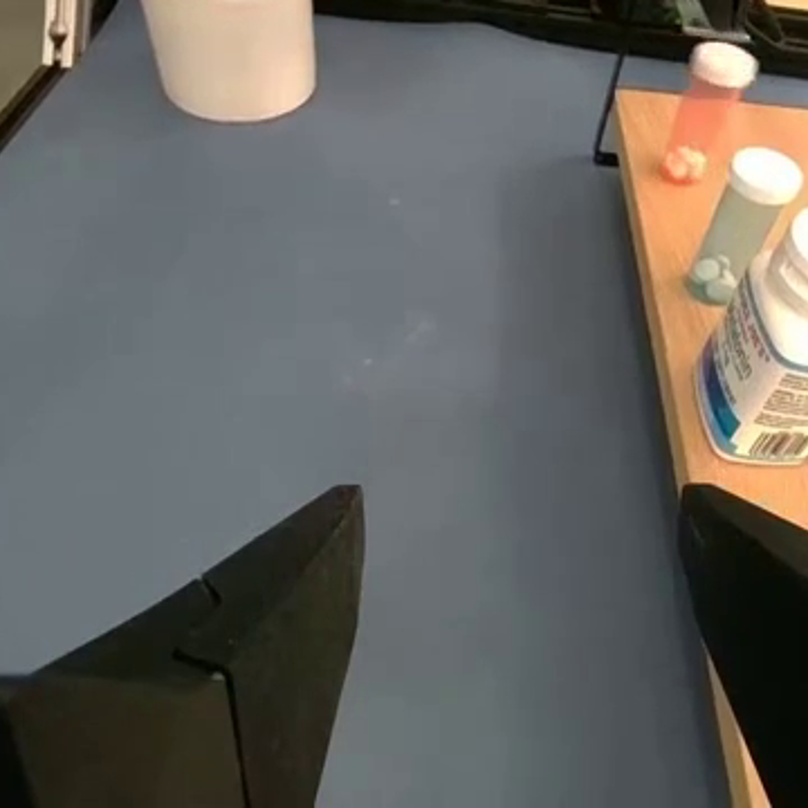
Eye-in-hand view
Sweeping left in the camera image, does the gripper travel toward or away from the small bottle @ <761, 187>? Away from
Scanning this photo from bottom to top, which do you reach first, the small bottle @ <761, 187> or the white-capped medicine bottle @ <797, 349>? The white-capped medicine bottle
